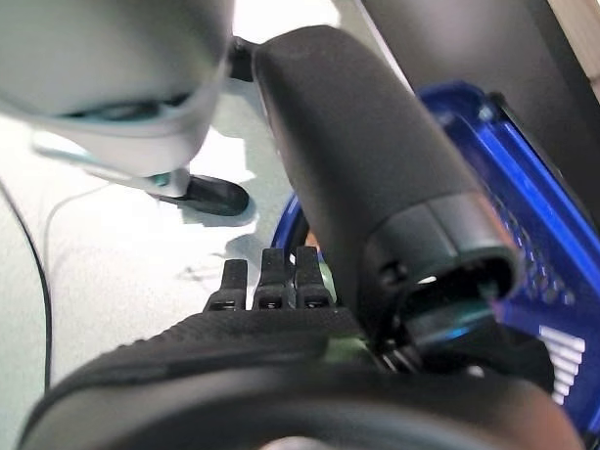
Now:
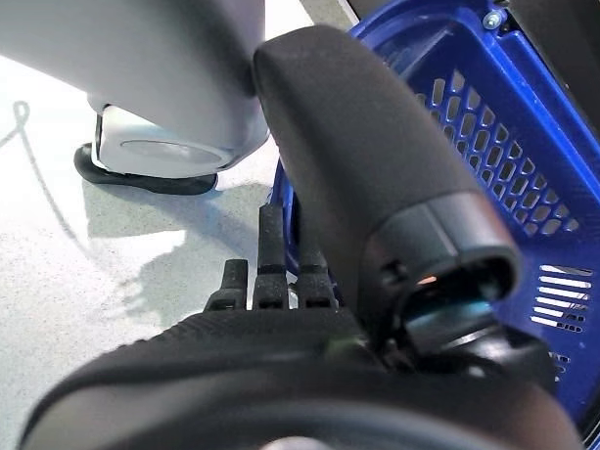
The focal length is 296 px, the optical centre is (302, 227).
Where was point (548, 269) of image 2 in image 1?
[543, 332]
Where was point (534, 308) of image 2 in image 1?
hidden
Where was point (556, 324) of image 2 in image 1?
hidden
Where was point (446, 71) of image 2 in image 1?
hidden
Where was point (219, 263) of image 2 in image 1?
hidden
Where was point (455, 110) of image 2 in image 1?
hidden
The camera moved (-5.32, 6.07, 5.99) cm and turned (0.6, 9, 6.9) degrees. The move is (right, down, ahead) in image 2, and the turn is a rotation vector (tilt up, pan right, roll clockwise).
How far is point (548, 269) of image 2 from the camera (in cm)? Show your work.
Same point in image 1: (543, 332)
Lens distortion: small
With the camera's turn undone = (543, 332) rotated by (-0.6, -9, -6.9) degrees = (484, 300)
Shift in x = 484 - 548 = -64 px
Pixels from centre = 484 - 302 = 182 px
Depth = (focal length * move right - pixels from centre * move ahead) / shift = (296 * (-5.32) - 182 * 5.99) / (-64) = (-1574.72 - 1090.18) / (-64) = -2664.9 / (-64) = 41.6 cm
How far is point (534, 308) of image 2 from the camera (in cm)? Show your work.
Same point in image 1: hidden, so can't triangulate
Depth by eye ~ 42.1 cm
